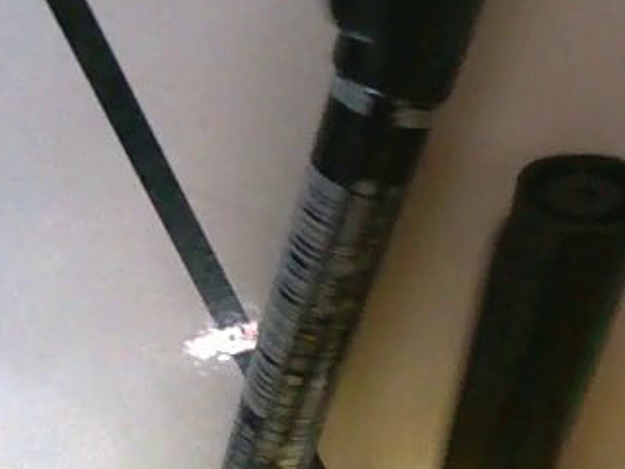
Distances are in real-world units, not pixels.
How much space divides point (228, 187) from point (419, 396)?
30 mm

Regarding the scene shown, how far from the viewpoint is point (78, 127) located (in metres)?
0.08

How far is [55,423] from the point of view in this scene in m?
0.10

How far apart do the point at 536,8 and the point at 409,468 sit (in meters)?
0.05

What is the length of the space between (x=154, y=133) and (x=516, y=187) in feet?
0.12

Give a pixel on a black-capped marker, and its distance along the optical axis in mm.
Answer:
(536, 351), 66 mm

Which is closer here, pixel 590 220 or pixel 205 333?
pixel 590 220

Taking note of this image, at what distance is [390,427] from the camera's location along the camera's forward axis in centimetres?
8.6

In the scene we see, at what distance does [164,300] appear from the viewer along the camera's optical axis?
0.09m

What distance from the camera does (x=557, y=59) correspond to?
6.4 cm

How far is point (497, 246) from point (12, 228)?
52mm

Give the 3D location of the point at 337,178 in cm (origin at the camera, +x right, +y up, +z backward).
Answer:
(0.2, 0.5, -6.7)

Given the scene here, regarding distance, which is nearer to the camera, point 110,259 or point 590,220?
point 590,220

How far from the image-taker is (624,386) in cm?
7.5

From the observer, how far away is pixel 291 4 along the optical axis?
68mm

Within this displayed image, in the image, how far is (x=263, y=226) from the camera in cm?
7.9

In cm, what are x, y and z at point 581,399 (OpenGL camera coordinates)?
(2.6, -1.6, -7.0)
